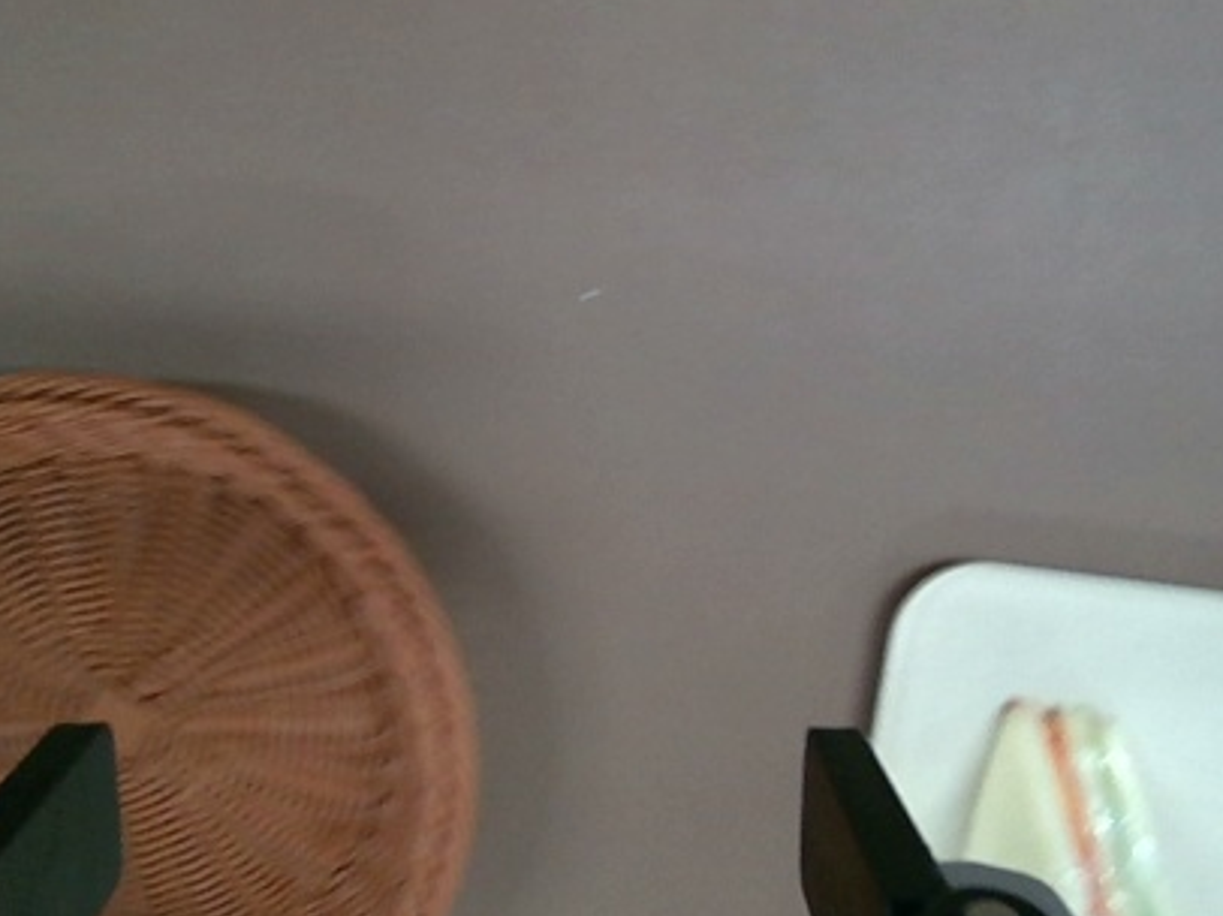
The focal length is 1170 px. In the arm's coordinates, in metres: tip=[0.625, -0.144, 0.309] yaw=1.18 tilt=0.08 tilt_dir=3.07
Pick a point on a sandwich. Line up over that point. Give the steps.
Sandwich: at (1067, 812)
Going straight down, the gripper lands at: (541, 424)
Offset right in the image ≈ 0.217 m
Offset up in the image ≈ -0.164 m
Image right, in the arm's axes = (cos(yaw), sin(yaw)) = (cos(1.18), sin(1.18)) = (0.381, 0.925)
Image up, in the arm's axes = (-sin(yaw), cos(yaw)) = (-0.925, 0.381)
Move = offset right * image right + offset up * image up = 0.217 * (0.381, 0.925) + (-0.164) * (-0.925, 0.381) = (0.234, 0.138) m
Goal = tip + move = (0.625, -0.144) + (0.234, 0.138) = (0.859, -0.006) m
Distance to move = sqrt(0.234^2 + 0.138^2) = 0.272 m
Already lined up (within 0.02 m)? 0.272 >= 0.02, so no
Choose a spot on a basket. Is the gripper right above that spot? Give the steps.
Basket: at (82, 694)
Going straight down, the gripper lands at: (541, 424)
Offset right in the image ≈ -0.187 m
Offset up in the image ≈ -0.107 m
Image right, in the arm's axes = (cos(yaw), sin(yaw)) = (cos(1.18), sin(1.18)) = (0.381, 0.925)
Image up, in the arm's axes = (-sin(yaw), cos(yaw)) = (-0.925, 0.381)
Move = offset right * image right + offset up * image up = -0.187 * (0.381, 0.925) + (-0.107) * (-0.925, 0.381) = (0.028, -0.214) m
Goal = tip + move = (0.625, -0.144) + (0.028, -0.214) = (0.653, -0.358) m
Distance to move = sqrt(0.028^2 + (-0.214)^2) = 0.216 m
Lined up (within 0.02 m)? 0.216 >= 0.02, so no
